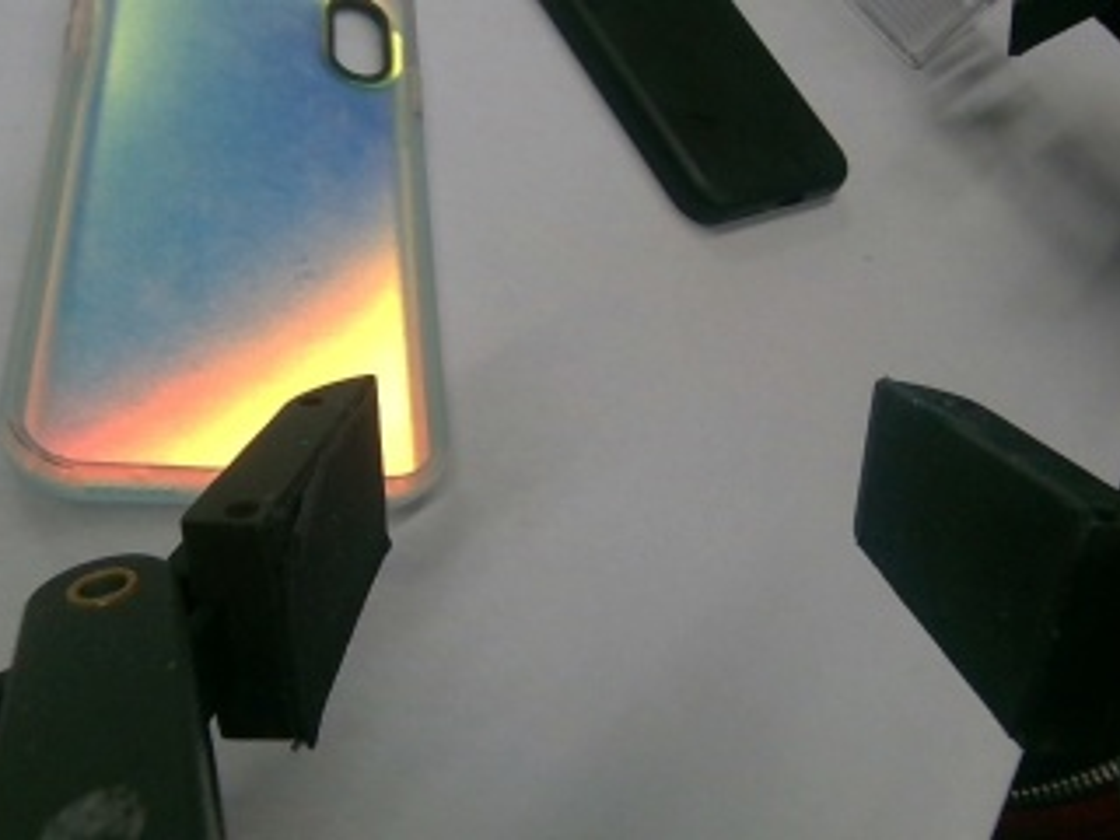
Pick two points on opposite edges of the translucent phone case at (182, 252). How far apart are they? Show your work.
Actual span ~ 7.7 cm
Edges: (33, 252), (425, 252)
Span in pixels = 425 - 33 = 392 px
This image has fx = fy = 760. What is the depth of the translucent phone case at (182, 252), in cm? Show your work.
Distance from the camera = focal length * actual span / span in pixels = 760 * 7.7 / 392 = 14.9 cm
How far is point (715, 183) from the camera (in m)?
0.219
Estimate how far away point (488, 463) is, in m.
0.161
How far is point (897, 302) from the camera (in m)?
0.249
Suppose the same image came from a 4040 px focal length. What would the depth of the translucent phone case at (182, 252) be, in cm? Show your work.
Distance from the camera = focal length * actual span / span in pixels = 4040 * 7.7 / 392 = 79.4 cm
